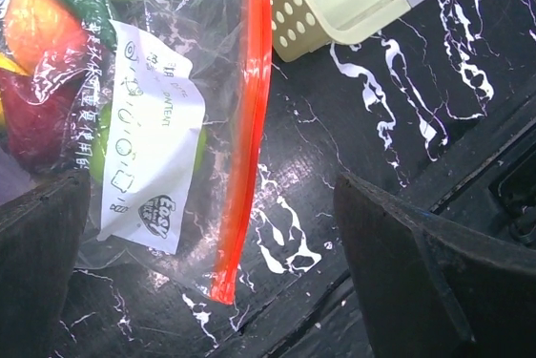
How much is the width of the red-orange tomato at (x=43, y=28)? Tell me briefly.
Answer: Looks like 0.042 m.
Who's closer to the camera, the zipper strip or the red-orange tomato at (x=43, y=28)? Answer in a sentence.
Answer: I'd say the zipper strip.
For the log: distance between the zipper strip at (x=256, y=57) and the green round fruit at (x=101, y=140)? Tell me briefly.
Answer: Approximately 0.088 m.
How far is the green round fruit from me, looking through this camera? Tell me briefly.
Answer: Maybe 0.209 m.
